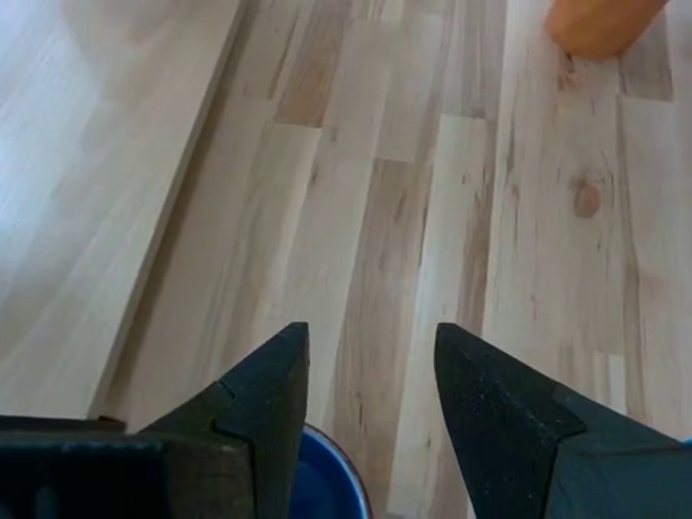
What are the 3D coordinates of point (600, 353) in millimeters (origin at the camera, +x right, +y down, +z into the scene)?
(158, 59, 291)

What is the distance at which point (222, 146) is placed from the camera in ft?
1.152

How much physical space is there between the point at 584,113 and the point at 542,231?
0.112 metres

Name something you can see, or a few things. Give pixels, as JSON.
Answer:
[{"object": "blue mug", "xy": [332, 473]}]

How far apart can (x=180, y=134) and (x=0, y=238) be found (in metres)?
0.123

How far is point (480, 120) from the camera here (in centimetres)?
36.0

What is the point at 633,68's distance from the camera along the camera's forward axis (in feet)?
1.246

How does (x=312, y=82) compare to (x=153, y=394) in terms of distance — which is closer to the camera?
(x=153, y=394)

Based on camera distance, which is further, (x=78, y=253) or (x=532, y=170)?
(x=532, y=170)

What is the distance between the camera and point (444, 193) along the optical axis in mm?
335

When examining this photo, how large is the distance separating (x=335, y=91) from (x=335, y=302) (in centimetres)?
17.4

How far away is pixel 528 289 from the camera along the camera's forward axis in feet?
1.009

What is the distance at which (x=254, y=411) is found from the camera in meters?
0.064

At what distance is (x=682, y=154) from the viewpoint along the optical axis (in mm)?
348

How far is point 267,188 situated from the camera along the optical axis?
1.107 ft

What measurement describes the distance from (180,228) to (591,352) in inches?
11.10

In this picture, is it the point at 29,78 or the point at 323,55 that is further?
the point at 323,55

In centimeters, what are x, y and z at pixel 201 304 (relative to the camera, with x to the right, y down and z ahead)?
(-9.5, 3.0, 30.3)
